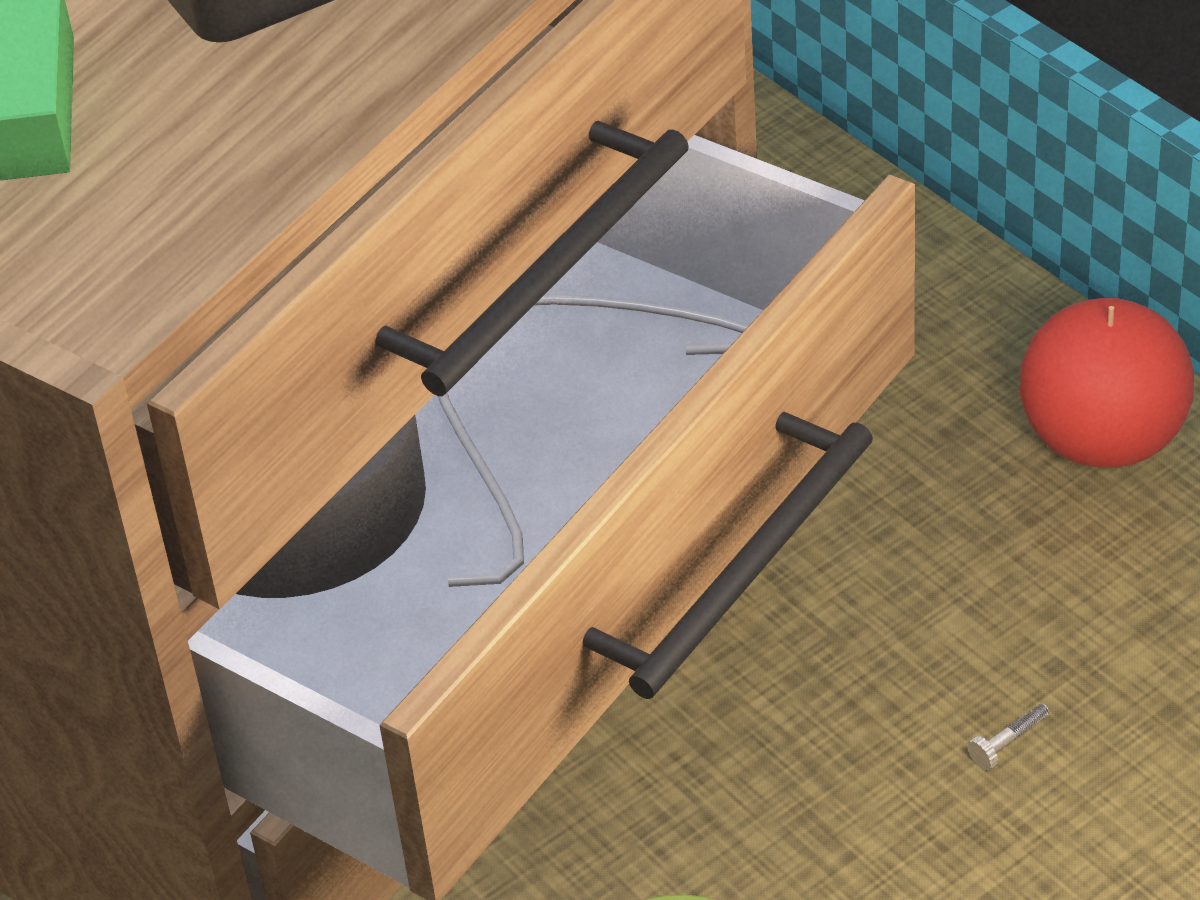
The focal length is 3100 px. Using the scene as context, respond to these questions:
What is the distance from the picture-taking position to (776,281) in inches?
51.11

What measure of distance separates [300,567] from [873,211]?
26.3 centimetres

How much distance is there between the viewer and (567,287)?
1.334m

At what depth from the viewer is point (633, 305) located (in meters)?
1.318

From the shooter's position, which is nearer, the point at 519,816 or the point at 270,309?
the point at 270,309

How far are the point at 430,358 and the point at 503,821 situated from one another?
0.178m

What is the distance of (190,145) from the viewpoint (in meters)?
1.067

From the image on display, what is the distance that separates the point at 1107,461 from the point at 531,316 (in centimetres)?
27.2

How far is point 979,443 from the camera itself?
1.434m

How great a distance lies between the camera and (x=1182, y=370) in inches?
54.36

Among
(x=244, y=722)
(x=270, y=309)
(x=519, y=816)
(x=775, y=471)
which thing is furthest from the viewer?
(x=519, y=816)

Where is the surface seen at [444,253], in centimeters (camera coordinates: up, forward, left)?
(7.0, 110.0, 5.5)

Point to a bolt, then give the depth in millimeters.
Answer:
(990, 747), 1290 millimeters

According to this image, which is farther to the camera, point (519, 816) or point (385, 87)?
point (519, 816)

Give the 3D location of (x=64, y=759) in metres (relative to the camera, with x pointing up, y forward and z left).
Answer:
(-0.116, 1.165, 0.201)

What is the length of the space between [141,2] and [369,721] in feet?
0.907

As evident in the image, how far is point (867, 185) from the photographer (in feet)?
5.143

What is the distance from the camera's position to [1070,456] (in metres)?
1.395
